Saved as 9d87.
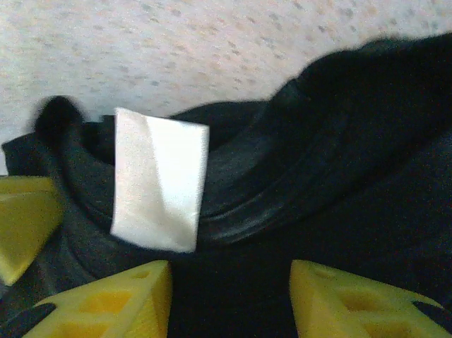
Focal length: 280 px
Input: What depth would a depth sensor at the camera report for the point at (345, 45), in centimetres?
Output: 11.9
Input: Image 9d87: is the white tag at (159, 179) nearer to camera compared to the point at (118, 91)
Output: yep
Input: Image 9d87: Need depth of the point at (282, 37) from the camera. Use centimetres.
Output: 13.0
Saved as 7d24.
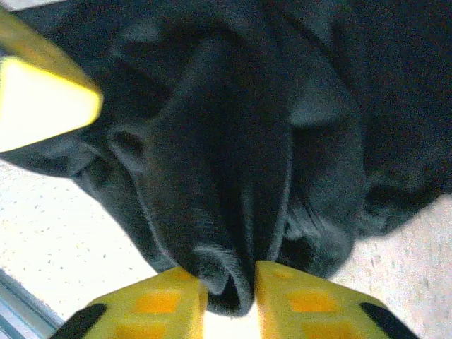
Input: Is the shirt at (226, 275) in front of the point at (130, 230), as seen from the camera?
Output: yep
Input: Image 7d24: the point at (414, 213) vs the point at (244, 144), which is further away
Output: point at (414, 213)
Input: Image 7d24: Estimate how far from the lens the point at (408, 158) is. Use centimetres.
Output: 12.6
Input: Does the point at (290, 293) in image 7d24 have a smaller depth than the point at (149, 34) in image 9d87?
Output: yep
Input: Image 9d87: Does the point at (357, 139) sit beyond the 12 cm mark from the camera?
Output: nope
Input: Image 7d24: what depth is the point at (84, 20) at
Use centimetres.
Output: 26.4
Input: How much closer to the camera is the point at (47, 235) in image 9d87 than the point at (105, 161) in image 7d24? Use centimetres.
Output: 2.3
